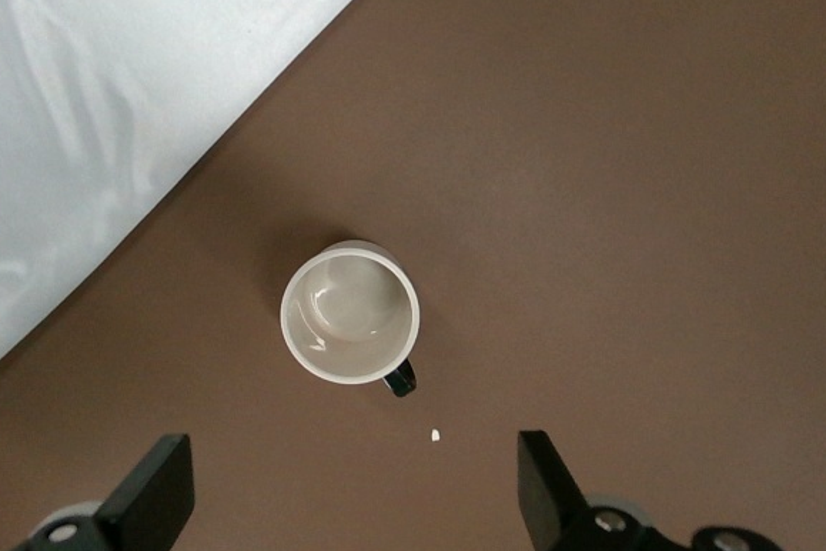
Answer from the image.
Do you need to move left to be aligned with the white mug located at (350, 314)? yes
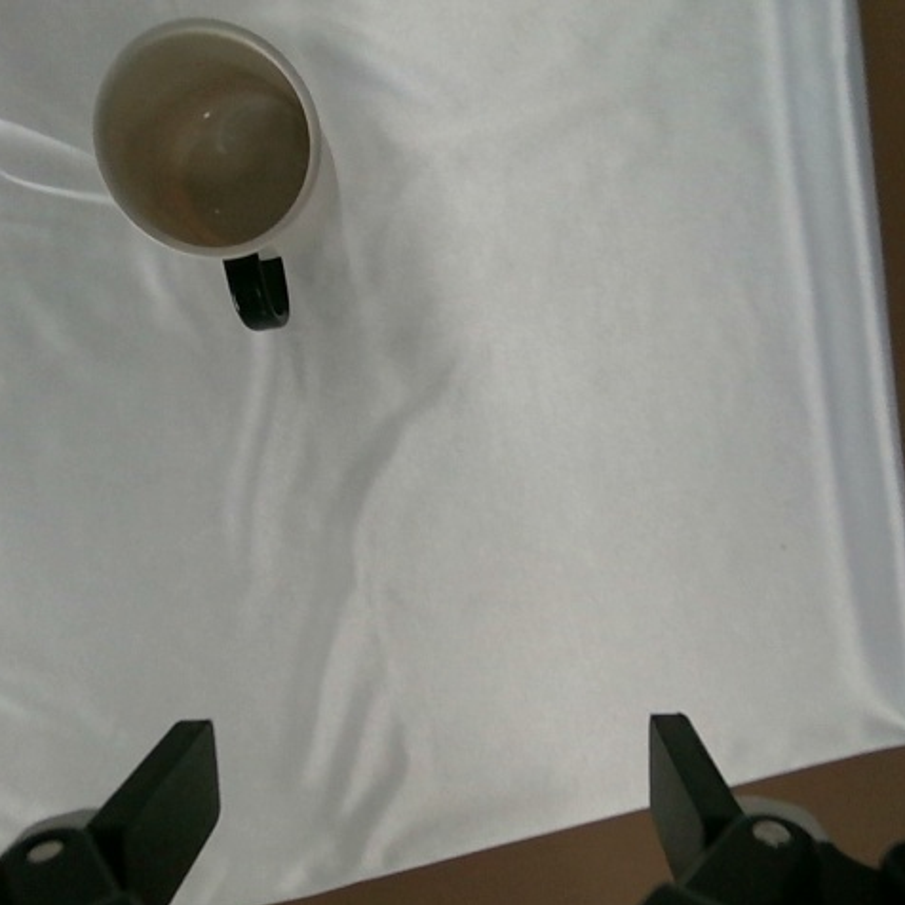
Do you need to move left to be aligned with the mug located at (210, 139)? yes
